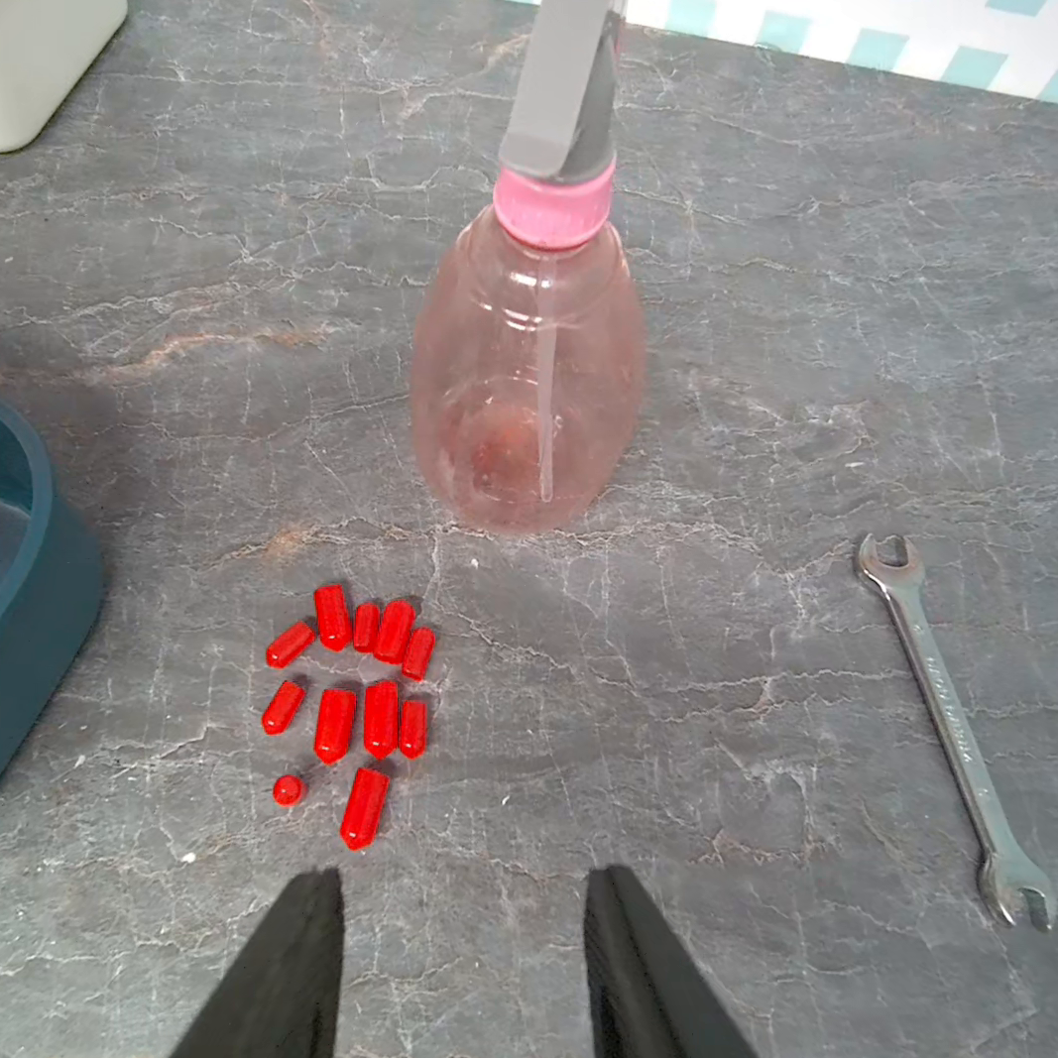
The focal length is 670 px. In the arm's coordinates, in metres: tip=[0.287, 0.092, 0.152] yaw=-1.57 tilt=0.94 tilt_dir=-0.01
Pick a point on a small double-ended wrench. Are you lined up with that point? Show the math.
Small double-ended wrench: pixel (954, 729)
Where the gripper would land if it went straight down: (454, 915)
Offset right in the image ≈ 0.185 m
Offset up in the image ≈ 0.060 m
Image right, in the arm's axes = (cos(yaw), sin(yaw)) = (cos(-1.57), sin(-1.57)) = (0.001, -1.000)
Image up, in the arm's axes = (-sin(yaw), cos(yaw)) = (1.000, 0.001)
Move = offset right × image right + offset up × image up = 0.185 × (0.001, -1.000) + 0.060 × (1.000, 0.001) = (0.060, -0.185) m
New position = tip + move = (0.287, 0.092) + (0.060, -0.185) = (0.347, -0.093) m
Distance to move = √(0.060² + (-0.185)²) = 0.194 m
Lined up (within 0.02 m)? 0.194 ≥ 0.02, so no
